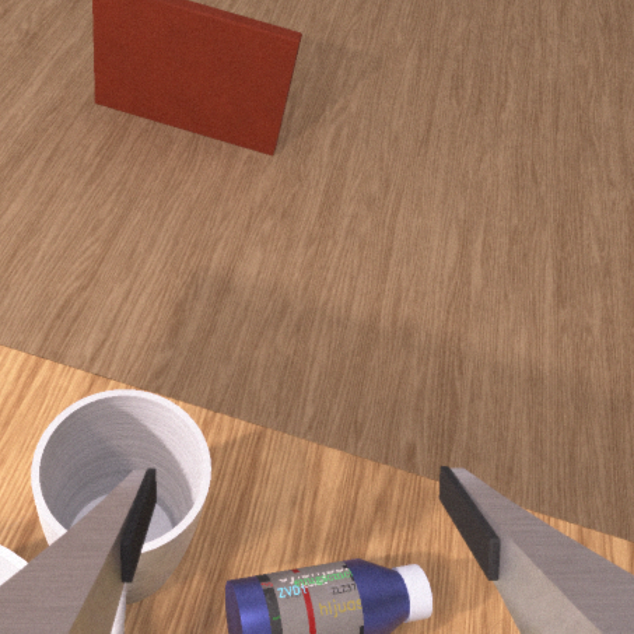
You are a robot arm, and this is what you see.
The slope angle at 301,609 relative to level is 8°.
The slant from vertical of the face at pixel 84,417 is 1°.
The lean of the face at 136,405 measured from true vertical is 1°.
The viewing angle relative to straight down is 38°.
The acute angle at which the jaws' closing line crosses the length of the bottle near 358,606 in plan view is 11°.
